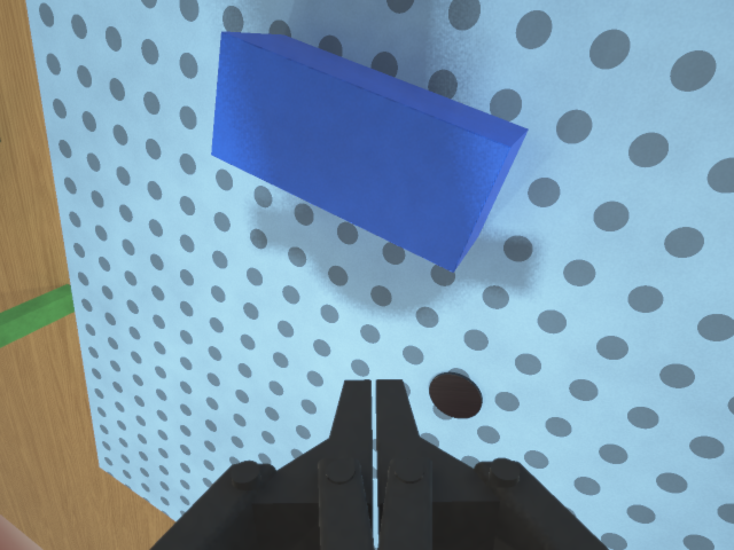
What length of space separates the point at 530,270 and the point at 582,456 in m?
0.086

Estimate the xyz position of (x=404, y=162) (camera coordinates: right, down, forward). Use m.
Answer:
(0.011, -0.033, 0.132)

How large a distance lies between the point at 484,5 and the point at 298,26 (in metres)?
0.068

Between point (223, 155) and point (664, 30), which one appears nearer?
point (664, 30)

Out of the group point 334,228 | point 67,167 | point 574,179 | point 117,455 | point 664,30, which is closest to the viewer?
point 664,30

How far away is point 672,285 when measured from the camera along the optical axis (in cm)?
14.6

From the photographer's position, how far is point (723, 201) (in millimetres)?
132

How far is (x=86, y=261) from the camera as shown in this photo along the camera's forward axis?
0.948 ft

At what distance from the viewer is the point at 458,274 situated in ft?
0.585

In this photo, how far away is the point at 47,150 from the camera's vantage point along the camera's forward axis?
1623 millimetres

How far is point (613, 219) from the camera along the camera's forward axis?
14.6cm

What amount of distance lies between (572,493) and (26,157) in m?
2.101

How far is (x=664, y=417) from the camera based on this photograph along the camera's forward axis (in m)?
0.166

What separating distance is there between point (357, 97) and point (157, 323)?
0.216m

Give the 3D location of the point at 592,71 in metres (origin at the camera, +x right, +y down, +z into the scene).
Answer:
(0.067, -0.060, 0.133)

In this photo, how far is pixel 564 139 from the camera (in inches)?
5.62

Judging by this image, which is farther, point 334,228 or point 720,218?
point 334,228
